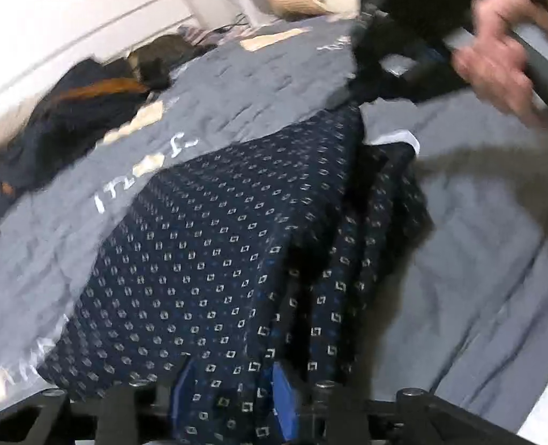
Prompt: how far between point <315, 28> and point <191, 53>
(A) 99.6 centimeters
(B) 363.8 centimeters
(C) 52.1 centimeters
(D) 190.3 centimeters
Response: C

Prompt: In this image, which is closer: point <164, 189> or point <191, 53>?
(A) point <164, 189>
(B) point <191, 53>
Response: A

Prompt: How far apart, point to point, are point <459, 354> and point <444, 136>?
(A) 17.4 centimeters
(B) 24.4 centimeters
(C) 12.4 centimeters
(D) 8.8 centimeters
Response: B

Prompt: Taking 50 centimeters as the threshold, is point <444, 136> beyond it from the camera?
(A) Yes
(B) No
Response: B

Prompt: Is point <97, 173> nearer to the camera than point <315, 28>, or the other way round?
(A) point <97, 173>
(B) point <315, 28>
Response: A

